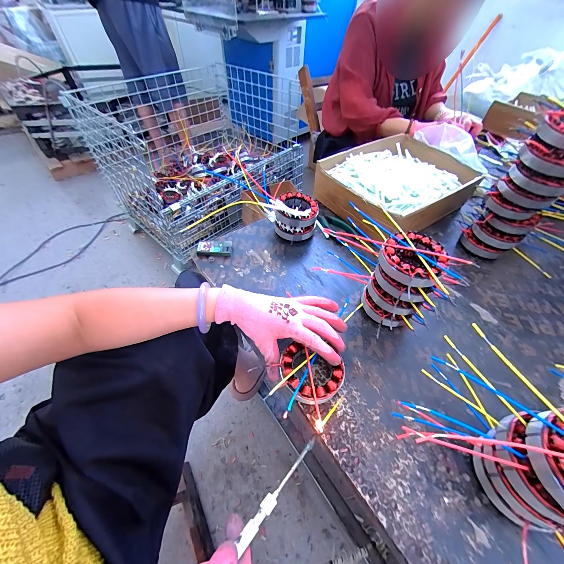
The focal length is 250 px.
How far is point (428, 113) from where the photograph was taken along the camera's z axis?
93.8 cm

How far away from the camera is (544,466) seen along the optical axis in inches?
8.48

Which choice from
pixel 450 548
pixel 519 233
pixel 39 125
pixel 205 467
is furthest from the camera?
pixel 39 125

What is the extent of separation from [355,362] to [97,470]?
359 millimetres

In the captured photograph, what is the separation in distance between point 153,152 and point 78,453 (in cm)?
157.2

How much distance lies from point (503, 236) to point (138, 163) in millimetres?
1334

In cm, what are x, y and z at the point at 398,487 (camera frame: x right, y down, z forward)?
(13.3, 23.4, 29.0)

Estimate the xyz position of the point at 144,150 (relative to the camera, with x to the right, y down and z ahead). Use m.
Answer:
(-0.738, -0.705, 1.368)

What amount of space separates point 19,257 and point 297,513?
1690 mm

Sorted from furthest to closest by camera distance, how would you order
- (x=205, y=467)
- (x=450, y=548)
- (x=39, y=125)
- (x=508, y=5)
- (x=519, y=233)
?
(x=39, y=125) → (x=508, y=5) → (x=205, y=467) → (x=519, y=233) → (x=450, y=548)

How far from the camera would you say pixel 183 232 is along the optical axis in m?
1.05

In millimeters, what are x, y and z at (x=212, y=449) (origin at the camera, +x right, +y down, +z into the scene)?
(-212, 511, 778)

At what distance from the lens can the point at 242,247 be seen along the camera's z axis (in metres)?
0.52

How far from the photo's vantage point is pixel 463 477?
29.9 centimetres

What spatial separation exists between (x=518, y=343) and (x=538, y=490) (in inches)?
10.41

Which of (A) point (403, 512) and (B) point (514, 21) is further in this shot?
(B) point (514, 21)

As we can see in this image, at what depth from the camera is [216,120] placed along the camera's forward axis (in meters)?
1.61

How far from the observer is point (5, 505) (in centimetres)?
21.9

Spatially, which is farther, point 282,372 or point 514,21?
point 514,21

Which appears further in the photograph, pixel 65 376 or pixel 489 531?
pixel 65 376

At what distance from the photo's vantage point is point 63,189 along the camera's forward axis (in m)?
1.72

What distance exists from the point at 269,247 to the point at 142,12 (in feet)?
5.39

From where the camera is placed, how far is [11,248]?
1338 millimetres
